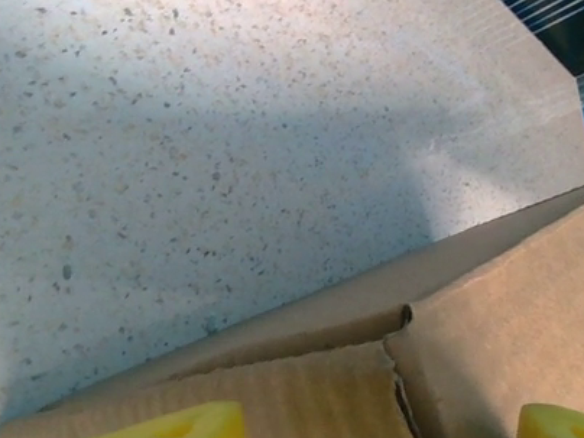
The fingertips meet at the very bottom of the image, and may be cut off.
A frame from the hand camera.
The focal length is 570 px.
Measured from the fingertips, the box at pixel (531, 312) is 5.6 centimeters away.
